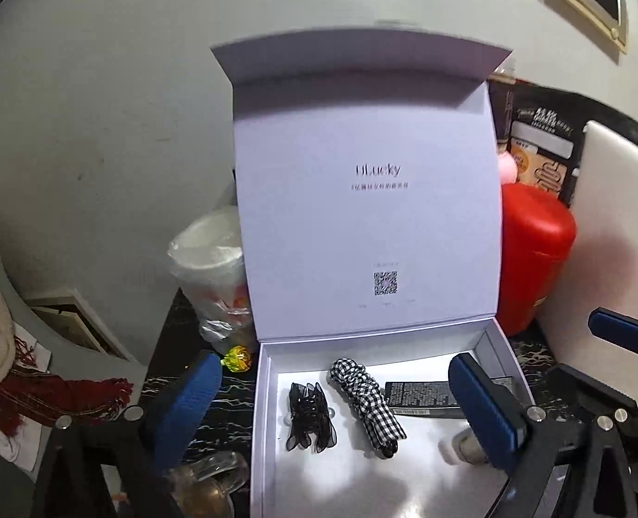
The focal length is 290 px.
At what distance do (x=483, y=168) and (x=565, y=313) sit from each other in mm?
189

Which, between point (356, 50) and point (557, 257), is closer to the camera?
point (356, 50)

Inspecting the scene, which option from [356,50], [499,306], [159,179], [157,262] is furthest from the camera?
[157,262]

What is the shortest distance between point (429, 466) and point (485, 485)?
0.059 m

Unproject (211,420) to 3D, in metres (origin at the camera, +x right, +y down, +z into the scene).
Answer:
(-0.110, 0.160, 0.238)

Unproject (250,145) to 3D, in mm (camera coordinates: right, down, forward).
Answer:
(-55, -91, 210)

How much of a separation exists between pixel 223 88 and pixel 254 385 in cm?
36.7

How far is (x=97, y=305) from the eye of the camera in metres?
0.588

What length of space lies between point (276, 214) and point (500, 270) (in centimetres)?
21.1

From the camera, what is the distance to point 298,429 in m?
0.206

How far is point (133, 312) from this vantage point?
598 millimetres

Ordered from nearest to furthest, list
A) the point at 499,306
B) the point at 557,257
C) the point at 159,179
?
1. the point at 557,257
2. the point at 499,306
3. the point at 159,179

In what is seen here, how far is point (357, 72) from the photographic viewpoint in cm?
19.6

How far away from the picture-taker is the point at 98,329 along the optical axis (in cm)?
63.3

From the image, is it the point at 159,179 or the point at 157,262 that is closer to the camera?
the point at 159,179

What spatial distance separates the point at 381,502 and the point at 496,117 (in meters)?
0.387

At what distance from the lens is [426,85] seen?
0.195m

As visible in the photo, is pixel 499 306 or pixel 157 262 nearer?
pixel 499 306

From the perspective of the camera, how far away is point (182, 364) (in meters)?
0.291

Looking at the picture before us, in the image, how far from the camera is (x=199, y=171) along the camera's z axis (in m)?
0.389

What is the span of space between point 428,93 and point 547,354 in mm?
313

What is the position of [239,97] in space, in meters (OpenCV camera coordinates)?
(-0.067, -0.134, 0.203)

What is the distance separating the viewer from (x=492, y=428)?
6.5 cm
